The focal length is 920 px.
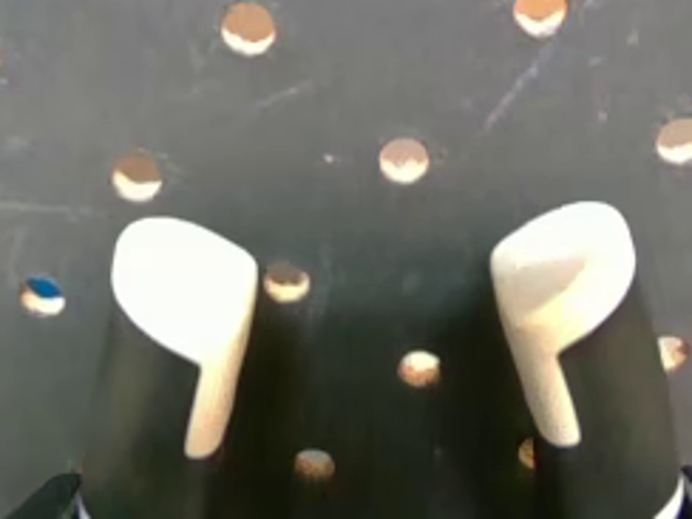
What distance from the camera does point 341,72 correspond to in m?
0.084

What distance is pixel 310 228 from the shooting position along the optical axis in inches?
3.61

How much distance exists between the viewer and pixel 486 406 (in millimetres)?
103

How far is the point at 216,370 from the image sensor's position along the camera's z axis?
7.9cm

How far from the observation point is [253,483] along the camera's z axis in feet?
0.359

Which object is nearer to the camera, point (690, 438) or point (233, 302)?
point (233, 302)

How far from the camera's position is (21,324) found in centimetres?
10.0

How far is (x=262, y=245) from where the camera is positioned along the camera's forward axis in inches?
3.65

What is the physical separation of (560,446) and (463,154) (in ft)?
0.092

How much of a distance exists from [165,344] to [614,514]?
0.134 ft

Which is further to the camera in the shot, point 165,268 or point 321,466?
point 321,466

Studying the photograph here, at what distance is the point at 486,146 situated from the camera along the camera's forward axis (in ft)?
0.287

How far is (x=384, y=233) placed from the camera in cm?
9.2

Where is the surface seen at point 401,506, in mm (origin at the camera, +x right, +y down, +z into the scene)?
(7, 29, 111)

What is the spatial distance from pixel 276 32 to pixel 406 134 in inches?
0.61

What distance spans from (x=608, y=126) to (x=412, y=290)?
26 millimetres

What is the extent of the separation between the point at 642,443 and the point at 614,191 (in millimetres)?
25

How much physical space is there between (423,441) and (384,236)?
27 millimetres

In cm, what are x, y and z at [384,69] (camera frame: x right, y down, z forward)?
(0.4, -1.8, 8.4)

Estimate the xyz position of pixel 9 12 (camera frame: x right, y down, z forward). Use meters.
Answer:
(-0.031, -0.023, 0.083)
